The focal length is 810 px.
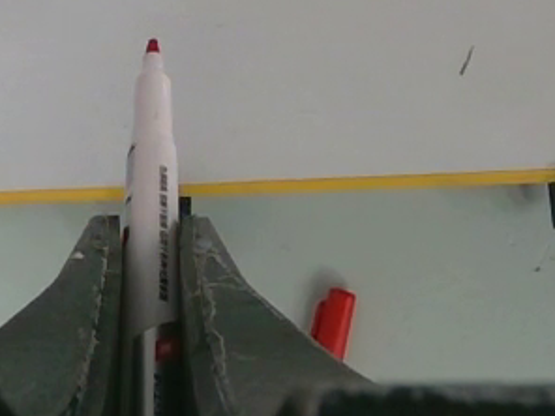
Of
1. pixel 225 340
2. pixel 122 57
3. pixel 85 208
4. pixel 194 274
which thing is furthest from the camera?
pixel 85 208

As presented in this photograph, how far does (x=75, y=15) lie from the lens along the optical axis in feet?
0.762

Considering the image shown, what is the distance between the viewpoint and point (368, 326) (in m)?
0.341

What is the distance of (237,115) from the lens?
0.266 m

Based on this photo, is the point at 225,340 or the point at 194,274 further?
the point at 194,274

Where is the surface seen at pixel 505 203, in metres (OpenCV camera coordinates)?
(0.090, -0.003, 0.343)

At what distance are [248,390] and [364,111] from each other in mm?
205

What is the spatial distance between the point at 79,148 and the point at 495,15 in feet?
0.460

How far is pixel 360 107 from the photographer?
269mm

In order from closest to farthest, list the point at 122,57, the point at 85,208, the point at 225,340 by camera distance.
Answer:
the point at 225,340, the point at 122,57, the point at 85,208

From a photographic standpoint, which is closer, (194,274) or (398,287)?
(194,274)

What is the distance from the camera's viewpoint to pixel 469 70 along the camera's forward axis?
0.263 m

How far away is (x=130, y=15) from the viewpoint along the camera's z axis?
0.234 meters

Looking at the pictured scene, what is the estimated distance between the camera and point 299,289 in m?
0.338

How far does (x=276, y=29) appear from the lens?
24.4 centimetres

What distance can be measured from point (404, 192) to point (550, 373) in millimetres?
93

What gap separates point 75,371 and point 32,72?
0.186 meters

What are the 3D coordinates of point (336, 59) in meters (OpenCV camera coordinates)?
(0.018, -0.047, 0.254)

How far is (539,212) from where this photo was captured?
343 millimetres

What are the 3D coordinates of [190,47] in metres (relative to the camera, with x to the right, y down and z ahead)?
(-0.027, -0.050, 0.245)

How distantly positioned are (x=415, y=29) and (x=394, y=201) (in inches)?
4.08

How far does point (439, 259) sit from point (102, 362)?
271 mm
